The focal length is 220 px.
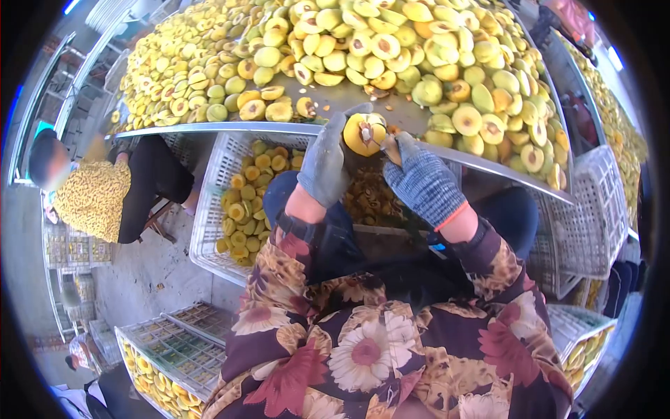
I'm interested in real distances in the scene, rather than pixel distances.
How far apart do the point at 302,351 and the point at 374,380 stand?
0.083 m

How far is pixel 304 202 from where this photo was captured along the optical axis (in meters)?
0.287

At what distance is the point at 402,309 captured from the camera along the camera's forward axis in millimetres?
233

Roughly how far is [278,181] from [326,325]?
0.269 m

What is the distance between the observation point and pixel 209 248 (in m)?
0.708

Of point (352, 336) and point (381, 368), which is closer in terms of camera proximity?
point (381, 368)

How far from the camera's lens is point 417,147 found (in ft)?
0.831

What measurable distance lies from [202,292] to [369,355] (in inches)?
40.57

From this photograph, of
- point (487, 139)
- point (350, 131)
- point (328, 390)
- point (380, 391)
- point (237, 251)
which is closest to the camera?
point (380, 391)

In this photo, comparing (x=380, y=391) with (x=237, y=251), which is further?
(x=237, y=251)

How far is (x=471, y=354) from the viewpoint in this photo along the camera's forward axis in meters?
0.153

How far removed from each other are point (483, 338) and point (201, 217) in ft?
2.577

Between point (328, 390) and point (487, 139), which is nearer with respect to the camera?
point (328, 390)

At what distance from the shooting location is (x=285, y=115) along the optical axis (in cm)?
43.0

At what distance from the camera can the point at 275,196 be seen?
38.9 centimetres

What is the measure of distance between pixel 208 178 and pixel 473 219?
2.409 ft

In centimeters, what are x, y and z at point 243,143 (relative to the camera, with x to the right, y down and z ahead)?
(-33.1, -26.8, 77.5)

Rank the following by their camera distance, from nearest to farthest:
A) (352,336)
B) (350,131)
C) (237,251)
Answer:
(352,336), (350,131), (237,251)

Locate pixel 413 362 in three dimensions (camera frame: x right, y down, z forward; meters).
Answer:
(0.084, 0.149, 0.161)

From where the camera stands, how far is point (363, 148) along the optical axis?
0.968 ft

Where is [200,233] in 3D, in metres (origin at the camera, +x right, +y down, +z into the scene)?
(-0.440, 0.076, 0.651)

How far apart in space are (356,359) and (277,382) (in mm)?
83

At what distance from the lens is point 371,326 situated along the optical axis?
0.728ft
